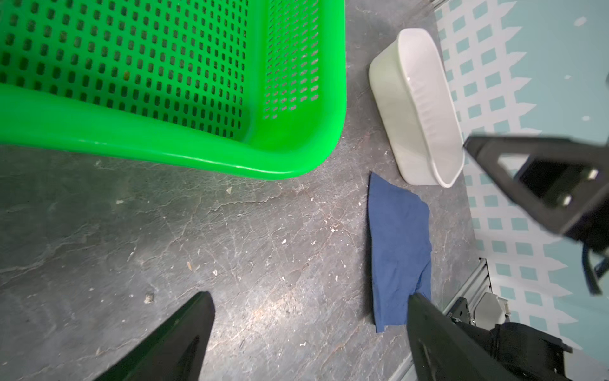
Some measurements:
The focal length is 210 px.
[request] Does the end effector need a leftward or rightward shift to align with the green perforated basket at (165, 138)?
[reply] The answer is left.
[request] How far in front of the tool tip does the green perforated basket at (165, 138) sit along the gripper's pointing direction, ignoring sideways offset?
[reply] 28 millimeters more.
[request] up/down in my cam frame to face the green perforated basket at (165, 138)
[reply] Shift up.
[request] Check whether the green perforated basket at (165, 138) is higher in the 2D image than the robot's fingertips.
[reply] Yes.
